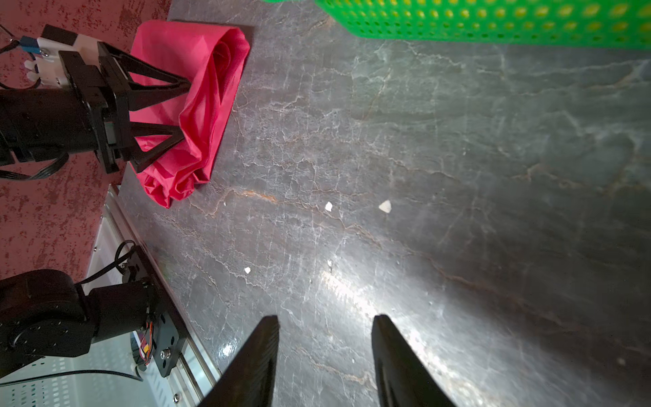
How far should I advance the hand so its fingertips are level with the green basket at (494,21) (cm)? No need to be exact.
9 cm.

quick one: wrist camera frame, up or down for the fingers to point at the red raincoat at (207,70)
Up.

how far ahead of the gripper tips is the red raincoat at (207,70) along its axis
(Unit: cm) No need to be exact.
23 cm.

What translation, sideways and vertical only, points the jaws at the green basket at (494,21) (cm)? No need to be exact.
Right by 9 cm, then up by 11 cm.

